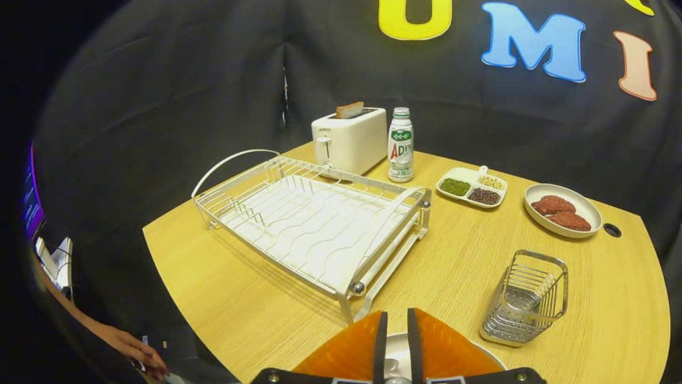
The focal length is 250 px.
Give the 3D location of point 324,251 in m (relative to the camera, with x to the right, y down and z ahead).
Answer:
(-0.029, 0.107, 0.400)

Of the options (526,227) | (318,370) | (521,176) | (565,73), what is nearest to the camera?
(318,370)

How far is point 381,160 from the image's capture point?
71.5 cm

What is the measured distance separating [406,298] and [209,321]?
0.966 ft

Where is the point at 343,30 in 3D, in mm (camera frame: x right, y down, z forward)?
(-37, -706, 793)

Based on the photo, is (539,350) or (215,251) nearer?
(539,350)

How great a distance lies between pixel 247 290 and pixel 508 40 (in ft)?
3.146

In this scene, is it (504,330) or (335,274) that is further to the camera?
(335,274)

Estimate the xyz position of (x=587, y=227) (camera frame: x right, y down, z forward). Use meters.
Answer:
(0.492, 0.073, 0.332)

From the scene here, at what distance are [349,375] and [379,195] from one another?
437mm

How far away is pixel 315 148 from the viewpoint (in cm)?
58.5

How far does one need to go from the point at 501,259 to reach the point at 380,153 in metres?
0.447

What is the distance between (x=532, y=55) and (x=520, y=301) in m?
0.771

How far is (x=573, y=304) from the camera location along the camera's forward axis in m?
0.211

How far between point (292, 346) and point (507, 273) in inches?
10.72

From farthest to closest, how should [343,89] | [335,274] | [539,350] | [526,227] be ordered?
[343,89], [526,227], [335,274], [539,350]

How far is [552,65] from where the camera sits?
18.52 inches

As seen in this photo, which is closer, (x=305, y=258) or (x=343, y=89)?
(x=305, y=258)

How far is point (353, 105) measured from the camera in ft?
2.081

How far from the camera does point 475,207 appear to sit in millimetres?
476

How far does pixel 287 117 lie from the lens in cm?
114.4

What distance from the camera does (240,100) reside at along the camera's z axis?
3.030ft

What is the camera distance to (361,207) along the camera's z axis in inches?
19.47
